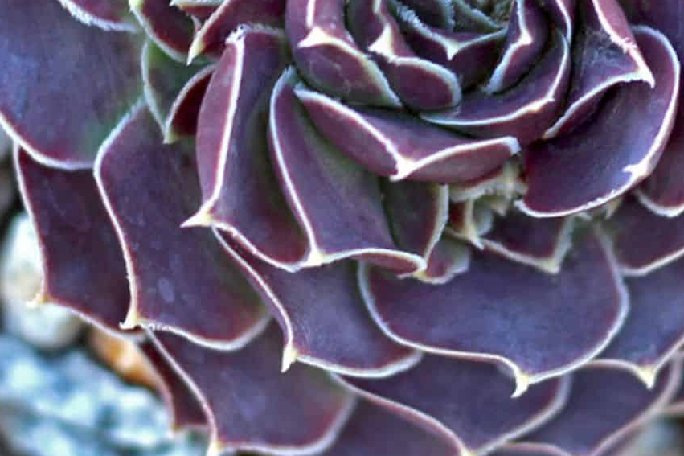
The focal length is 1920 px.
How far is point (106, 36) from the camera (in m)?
0.17
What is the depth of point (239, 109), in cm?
15.9
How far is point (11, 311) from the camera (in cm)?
20.7
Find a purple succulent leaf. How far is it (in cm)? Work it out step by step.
Pixel: (508, 310)
Edges: (373, 314), (625, 309)
Apparent size = √((625 − 373)² + (314 − 309)²) = 252 px
Physical size ≈ 2.3 cm
Depth = focal length × physical size / apparent size = 1920 × 2.3 / 252 = 17.5 cm
